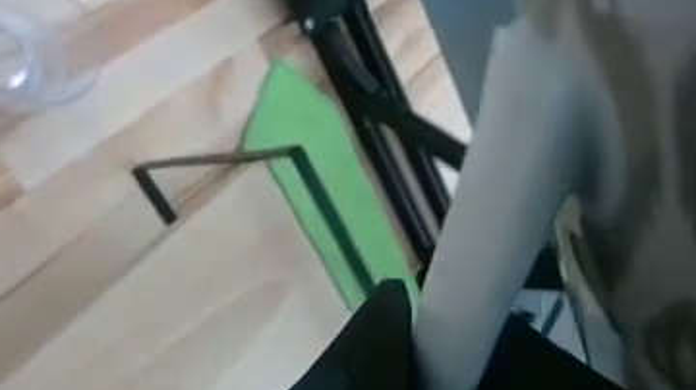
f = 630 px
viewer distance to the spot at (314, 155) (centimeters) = 59
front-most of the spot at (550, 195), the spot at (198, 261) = spot at (550, 195)
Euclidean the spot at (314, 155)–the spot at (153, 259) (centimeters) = 30
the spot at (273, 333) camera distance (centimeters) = 37
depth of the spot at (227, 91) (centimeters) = 53
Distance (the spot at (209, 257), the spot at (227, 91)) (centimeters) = 23
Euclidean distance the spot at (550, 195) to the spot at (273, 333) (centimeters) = 31
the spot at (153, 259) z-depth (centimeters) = 31
